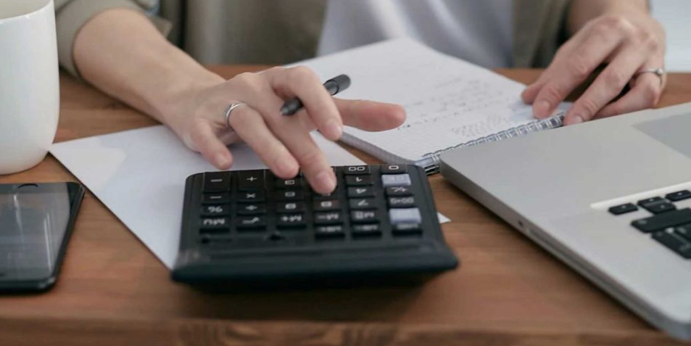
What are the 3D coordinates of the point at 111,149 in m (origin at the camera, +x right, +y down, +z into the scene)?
(-0.18, -0.02, 0.65)

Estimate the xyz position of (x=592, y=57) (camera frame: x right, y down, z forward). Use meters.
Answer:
(0.21, -0.10, 0.73)

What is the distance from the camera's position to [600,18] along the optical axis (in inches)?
31.0

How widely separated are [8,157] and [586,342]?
15.9 inches

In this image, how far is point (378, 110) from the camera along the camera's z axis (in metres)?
0.56

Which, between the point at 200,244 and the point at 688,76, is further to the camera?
the point at 688,76

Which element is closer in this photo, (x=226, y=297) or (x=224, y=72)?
(x=226, y=297)

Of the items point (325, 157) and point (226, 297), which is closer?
point (226, 297)

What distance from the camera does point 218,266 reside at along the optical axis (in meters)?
0.43

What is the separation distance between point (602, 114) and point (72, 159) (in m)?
0.41

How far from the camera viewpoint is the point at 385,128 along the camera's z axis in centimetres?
56

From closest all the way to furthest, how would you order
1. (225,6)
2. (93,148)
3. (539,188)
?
1. (539,188)
2. (93,148)
3. (225,6)

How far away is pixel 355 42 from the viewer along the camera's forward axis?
1.12 m

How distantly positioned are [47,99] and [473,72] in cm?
38

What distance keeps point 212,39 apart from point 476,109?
1.51ft

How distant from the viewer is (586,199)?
1.68 ft

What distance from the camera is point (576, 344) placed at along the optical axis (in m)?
0.42

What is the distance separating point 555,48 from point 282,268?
0.80 meters

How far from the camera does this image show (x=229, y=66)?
0.85 metres

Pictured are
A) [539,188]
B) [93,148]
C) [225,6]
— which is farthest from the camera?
[225,6]

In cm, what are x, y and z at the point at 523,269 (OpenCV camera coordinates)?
(10, 5, 48)

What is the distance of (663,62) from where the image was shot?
76 centimetres

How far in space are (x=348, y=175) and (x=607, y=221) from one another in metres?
0.16
